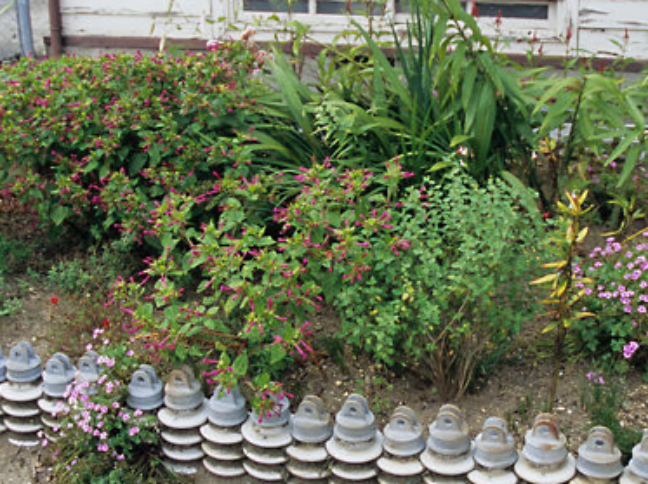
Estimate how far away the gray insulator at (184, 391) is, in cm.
341.6
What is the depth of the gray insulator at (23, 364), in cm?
362.7
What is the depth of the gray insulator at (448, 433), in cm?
312.9
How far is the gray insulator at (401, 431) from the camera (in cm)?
318.0
